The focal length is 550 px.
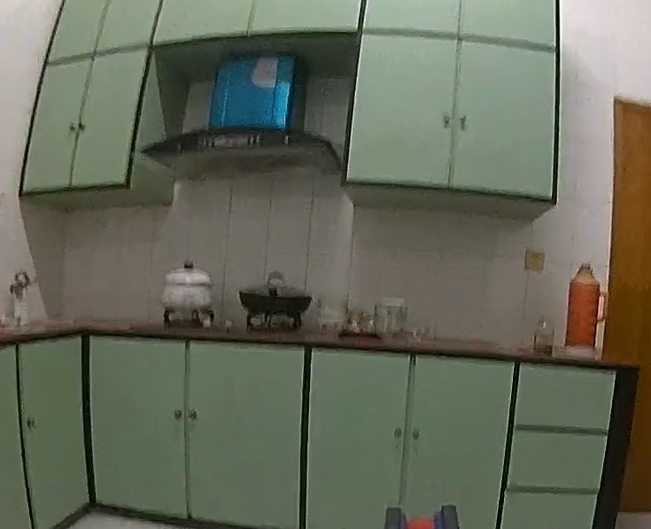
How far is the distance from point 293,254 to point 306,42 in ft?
3.092

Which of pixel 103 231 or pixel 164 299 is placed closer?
pixel 164 299

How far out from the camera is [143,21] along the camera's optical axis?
87.26 inches

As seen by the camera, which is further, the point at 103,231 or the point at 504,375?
the point at 103,231

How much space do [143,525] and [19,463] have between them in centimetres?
61.3

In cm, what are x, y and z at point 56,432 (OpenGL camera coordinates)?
(-104.0, -56.7, -180.4)

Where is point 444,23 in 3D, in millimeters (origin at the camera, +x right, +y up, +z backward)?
(424, 981, -1989)

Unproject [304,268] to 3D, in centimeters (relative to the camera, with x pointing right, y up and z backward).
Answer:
(-9.6, -1.5, -245.4)

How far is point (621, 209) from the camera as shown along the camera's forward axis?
88.44 inches

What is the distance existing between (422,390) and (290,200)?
3.644 ft

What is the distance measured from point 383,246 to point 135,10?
1.630 metres

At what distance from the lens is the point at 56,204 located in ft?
8.105

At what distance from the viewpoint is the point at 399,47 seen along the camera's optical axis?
200.9cm

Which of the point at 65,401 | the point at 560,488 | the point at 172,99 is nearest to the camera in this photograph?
the point at 560,488

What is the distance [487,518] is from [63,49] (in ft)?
9.165

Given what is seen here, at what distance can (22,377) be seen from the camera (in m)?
1.634

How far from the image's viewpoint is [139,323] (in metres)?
2.217

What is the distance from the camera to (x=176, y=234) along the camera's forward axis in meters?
2.572

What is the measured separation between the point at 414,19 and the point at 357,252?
40.94 inches

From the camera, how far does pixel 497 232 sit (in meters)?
2.331

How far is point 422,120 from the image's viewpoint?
1.973 meters

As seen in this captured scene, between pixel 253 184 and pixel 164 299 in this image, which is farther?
pixel 253 184

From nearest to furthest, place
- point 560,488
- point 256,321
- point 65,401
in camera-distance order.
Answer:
point 560,488
point 65,401
point 256,321
